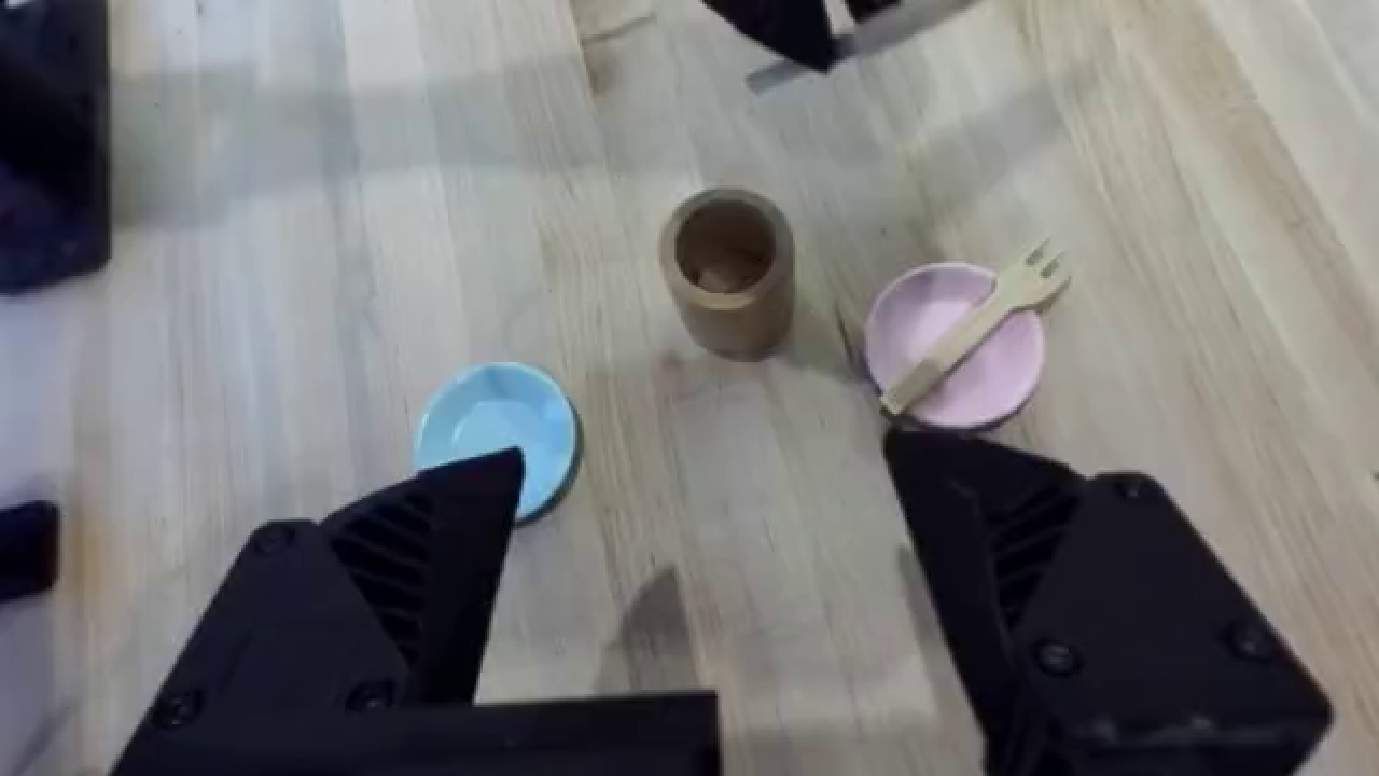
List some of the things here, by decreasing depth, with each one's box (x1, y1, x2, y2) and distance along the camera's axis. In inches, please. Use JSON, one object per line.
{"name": "blue plate", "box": [414, 362, 577, 522], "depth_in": 15.2}
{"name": "brown wooden cup", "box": [659, 188, 795, 360], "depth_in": 14.7}
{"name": "pink plate", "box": [866, 263, 1045, 431], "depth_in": 14.7}
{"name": "wooden fork", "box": [881, 241, 1071, 416], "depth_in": 14.0}

